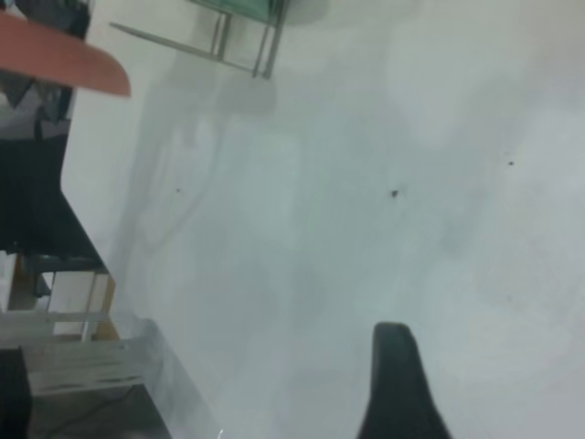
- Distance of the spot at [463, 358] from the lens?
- It's roughly 26.9 cm from the lens.
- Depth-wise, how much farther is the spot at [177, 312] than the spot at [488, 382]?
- Roughly 26.5 cm.
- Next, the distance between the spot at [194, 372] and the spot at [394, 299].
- The distance is about 24.5 cm.
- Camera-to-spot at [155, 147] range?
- 59.4 cm.
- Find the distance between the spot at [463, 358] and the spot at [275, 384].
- It's about 16.0 cm.
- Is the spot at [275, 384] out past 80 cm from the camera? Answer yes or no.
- No
